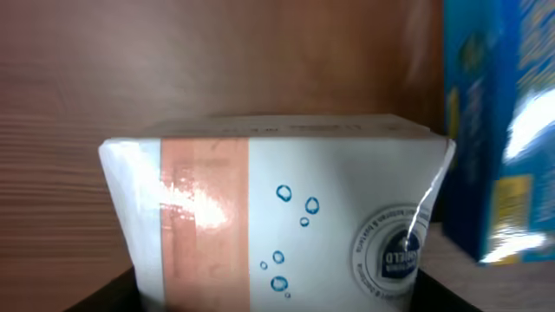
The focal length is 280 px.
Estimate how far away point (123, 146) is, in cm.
6.1
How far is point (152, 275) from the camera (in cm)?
6.6
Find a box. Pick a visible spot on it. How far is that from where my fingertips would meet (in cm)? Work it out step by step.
Where the fingertips would meet: pixel (276, 256), depth ≈ 9.5 cm
Box: pixel (274, 206), depth ≈ 6.2 cm
Forward = object depth − fingertip depth = 6.2 − 9.5 = -3.3 cm
Right of the fingertips ≈ 0.0 cm
Down from the fingertips ≈ -2.3 cm
Distance = √(forward² + right² + down²) = √((-3.3)² + 0.0² + (-2.3)²) = 4.0 cm
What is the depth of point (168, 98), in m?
0.12
